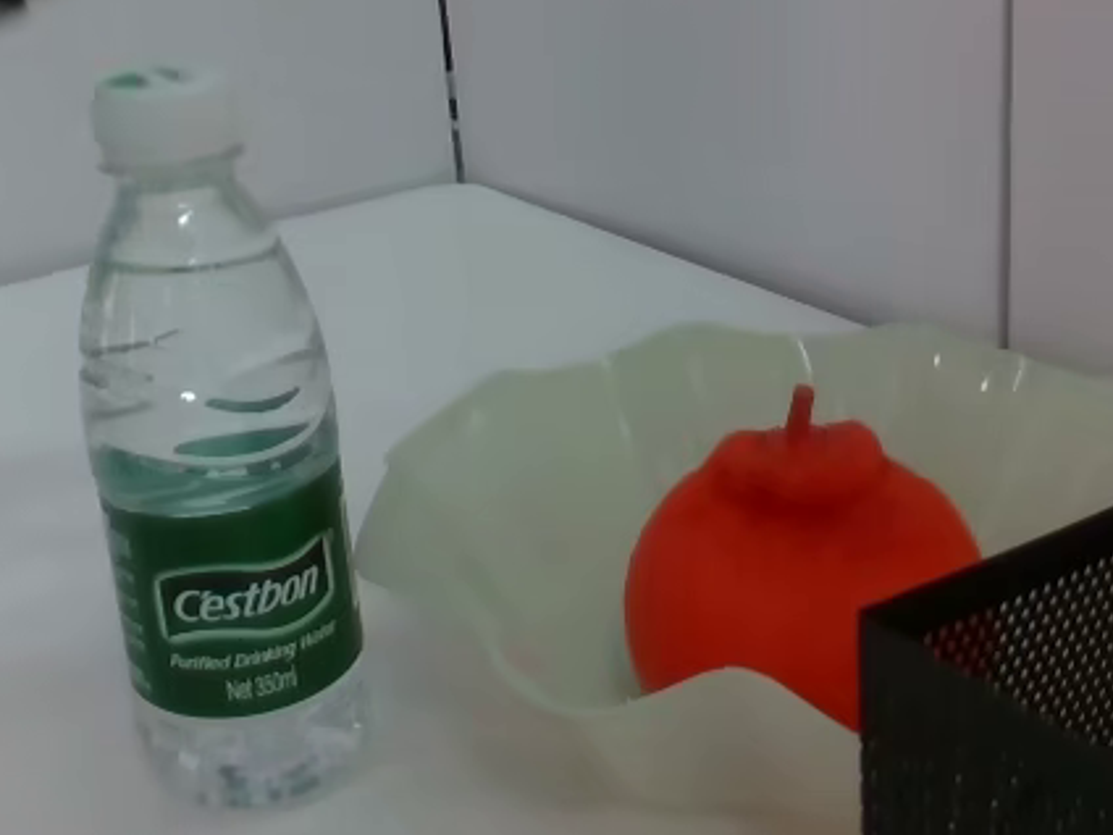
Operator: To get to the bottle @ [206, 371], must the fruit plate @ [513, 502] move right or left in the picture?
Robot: Left.
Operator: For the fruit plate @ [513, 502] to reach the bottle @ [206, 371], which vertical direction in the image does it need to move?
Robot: Up.
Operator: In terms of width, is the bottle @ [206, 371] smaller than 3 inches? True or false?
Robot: True.
